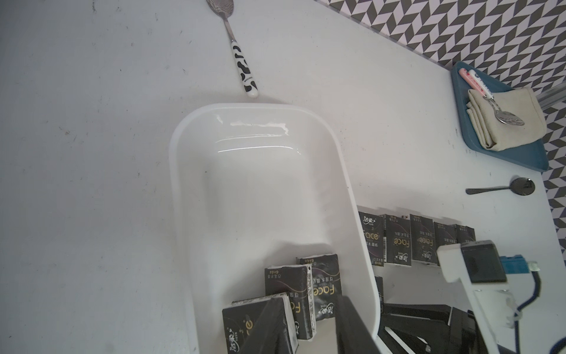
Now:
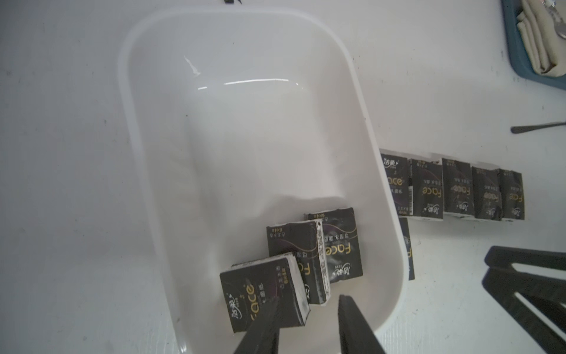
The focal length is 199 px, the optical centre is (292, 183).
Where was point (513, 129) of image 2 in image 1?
[467, 191]
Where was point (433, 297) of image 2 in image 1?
hidden
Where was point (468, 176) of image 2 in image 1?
[431, 230]
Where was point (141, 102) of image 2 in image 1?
[184, 171]
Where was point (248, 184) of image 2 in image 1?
[252, 230]
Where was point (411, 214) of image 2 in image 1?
[385, 261]
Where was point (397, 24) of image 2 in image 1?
[374, 105]
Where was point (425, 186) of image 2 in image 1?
[396, 237]
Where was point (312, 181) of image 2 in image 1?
[304, 230]
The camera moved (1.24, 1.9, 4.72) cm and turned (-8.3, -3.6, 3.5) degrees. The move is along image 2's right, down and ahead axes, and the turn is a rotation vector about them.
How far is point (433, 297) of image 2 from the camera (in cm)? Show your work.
Same point in image 1: hidden, so can't triangulate
Depth by eye ≈ 23.9 cm
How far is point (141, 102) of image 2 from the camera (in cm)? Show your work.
Same point in image 1: (184, 171)
Lens distortion: small
With the camera's turn undone = (184, 171) rotated by (8.3, 3.6, -3.5) degrees = (197, 149)
Disparity in x = 197 − 141 = 56 px
Pixels from centre = 197 − 292 = -95 px
Depth = (focal length × move right − pixels from centre × move ahead) ÷ disparity = (199 × 1.24 − (-95) × 4.72) ÷ 56 = (246.76 − (-448.4)) ÷ 56 = 695.16 ÷ 56 = 12.4 cm
